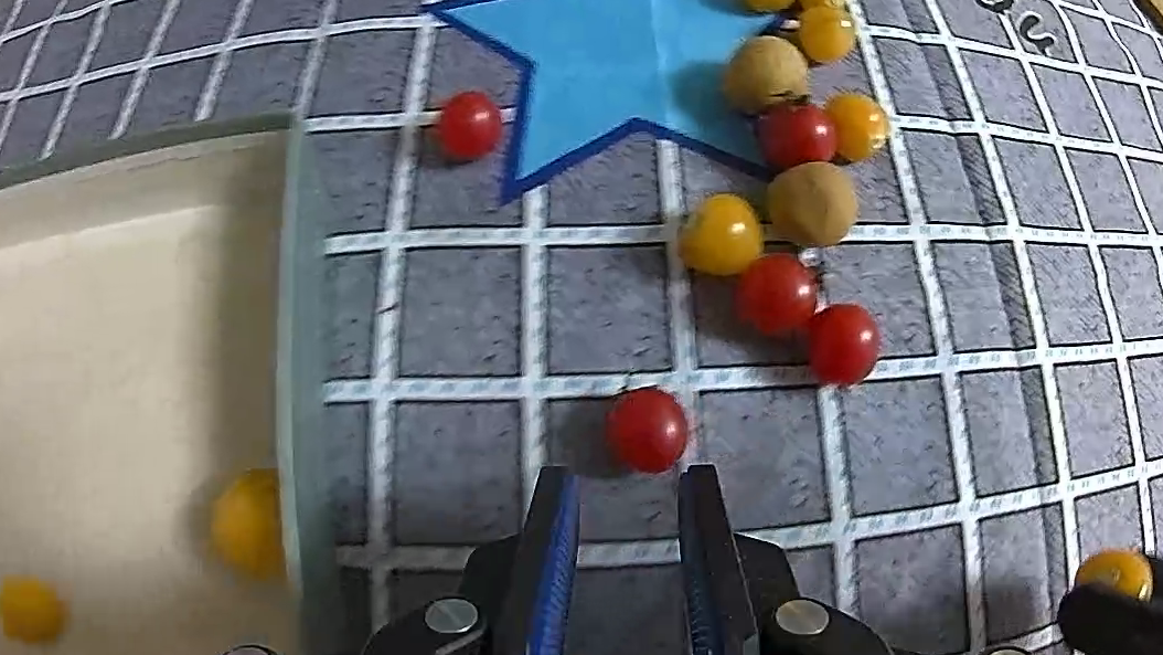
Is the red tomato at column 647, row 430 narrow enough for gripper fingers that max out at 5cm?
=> yes
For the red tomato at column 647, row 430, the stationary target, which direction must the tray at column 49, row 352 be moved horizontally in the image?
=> right
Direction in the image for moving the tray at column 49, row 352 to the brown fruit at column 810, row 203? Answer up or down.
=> up
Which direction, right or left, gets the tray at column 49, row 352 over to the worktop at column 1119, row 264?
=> right
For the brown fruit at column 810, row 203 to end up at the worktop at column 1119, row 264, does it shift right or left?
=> right
